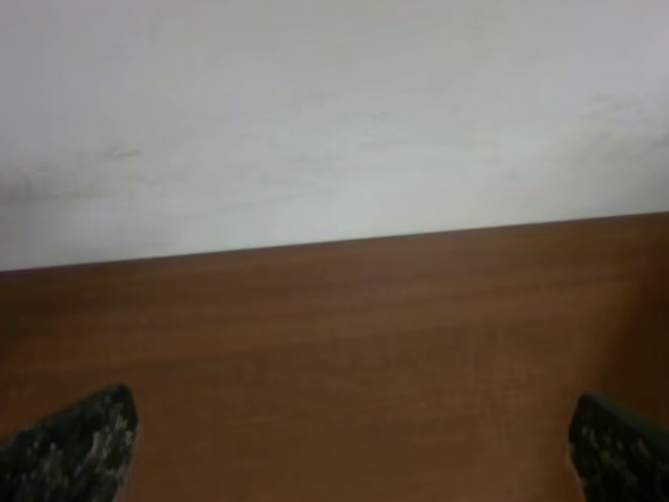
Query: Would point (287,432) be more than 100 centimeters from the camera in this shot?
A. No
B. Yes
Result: A
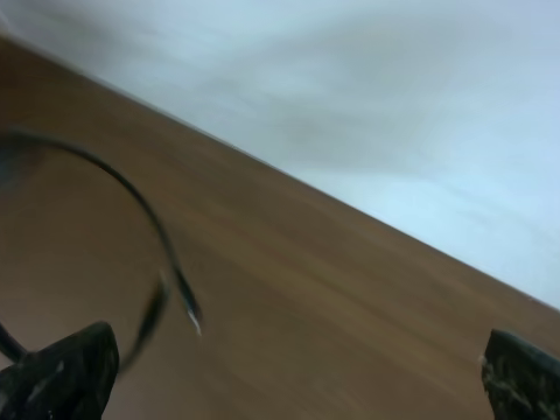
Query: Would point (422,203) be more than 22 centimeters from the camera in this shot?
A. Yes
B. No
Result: A
